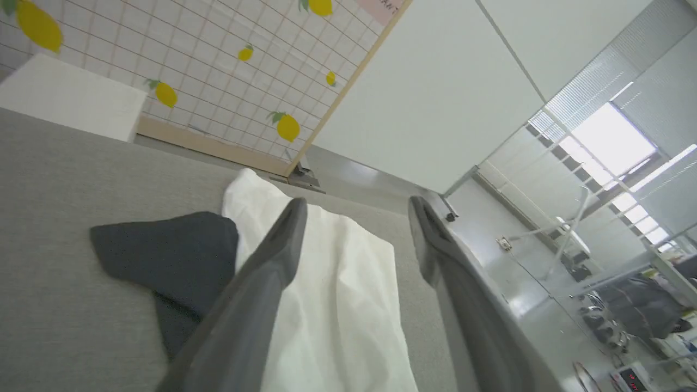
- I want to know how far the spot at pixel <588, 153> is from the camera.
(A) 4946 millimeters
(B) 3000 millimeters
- B
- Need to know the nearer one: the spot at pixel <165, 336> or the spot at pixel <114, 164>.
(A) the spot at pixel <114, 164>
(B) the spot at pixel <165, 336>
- B
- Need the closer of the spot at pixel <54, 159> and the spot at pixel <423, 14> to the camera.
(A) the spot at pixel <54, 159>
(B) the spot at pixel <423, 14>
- A
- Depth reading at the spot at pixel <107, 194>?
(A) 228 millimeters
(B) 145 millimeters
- A
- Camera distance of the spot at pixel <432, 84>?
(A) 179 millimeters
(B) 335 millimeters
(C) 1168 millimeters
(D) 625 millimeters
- C
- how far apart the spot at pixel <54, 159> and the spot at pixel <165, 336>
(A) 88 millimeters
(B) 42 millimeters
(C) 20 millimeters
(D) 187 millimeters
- D
